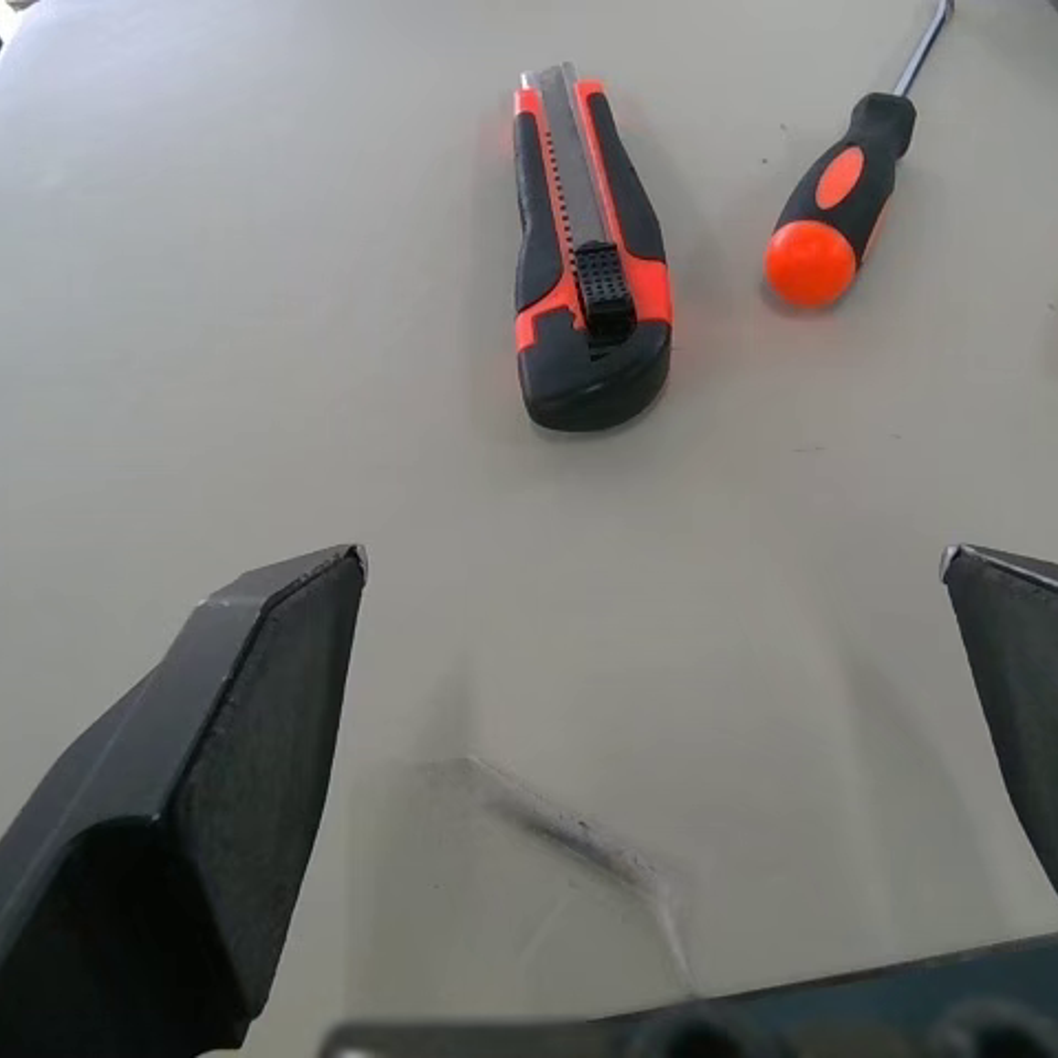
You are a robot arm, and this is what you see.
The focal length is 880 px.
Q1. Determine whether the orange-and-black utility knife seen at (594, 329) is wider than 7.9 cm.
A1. nope

